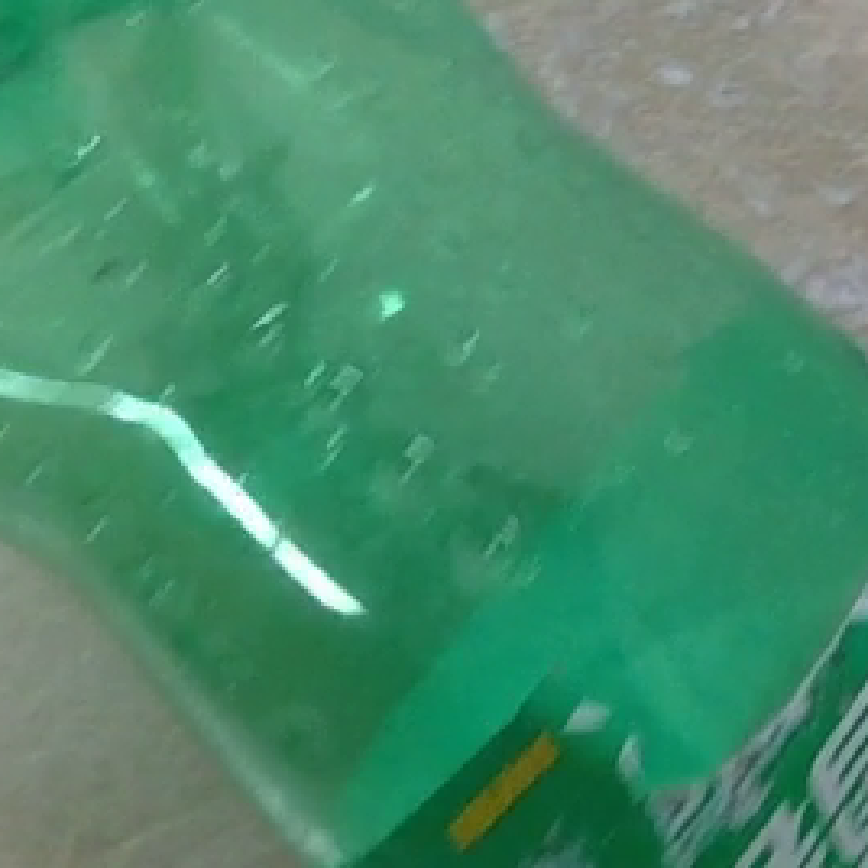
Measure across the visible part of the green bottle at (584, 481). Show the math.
Physical span ≈ 5.4 cm
Endpoints: (271, 815), (773, 281)
Apparent span = √((773 − 271)² + (815 − 281)²) = 733 px
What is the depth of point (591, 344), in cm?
9.1
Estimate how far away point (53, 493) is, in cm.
8.7
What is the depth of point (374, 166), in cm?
9.2
